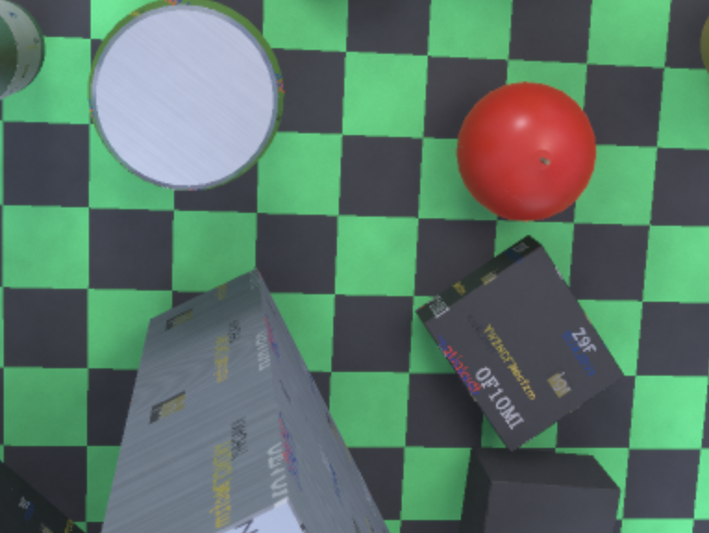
Tell me: the box at <521, 343> or the surface at <298, 532>, which is nearer the camera? -> The surface at <298, 532>
Tell me: the surface at <435, 230> or the surface at <250, 319>, which is nearer the camera? -> The surface at <250, 319>
What's the depth to the surface at <489, 182>, in cm? -> Roughly 58.8cm
So is the surface at <528, 384> further from the camera than 40cm, would you say? Answer yes or no. -> Yes
Looking at this photo, what's the depth of the surface at <593, 150>, in cm? -> Roughly 59.4cm
What depth does the camera see the surface at <430, 237> at, in cm? -> Roughly 64.6cm
